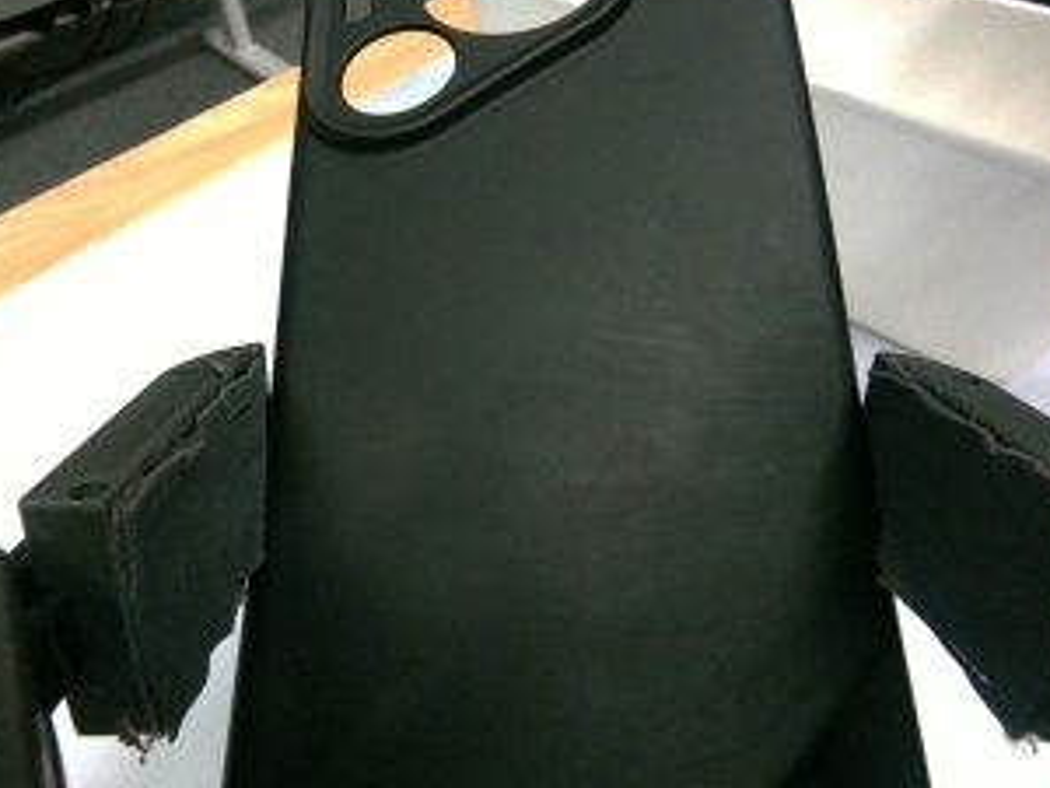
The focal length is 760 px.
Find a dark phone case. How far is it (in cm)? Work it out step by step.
Position in the image: (568, 604)
Edge pixels: (278, 365), (848, 365)
Size in the image = 848 - 278 = 570 px
Actual size ≈ 6.9 cm
Depth = focal length × actual size / size in the image = 760 × 6.9 / 570 = 9.2 cm
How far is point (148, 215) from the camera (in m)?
0.376
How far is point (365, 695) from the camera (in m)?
0.081
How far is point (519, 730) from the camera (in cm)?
8.1
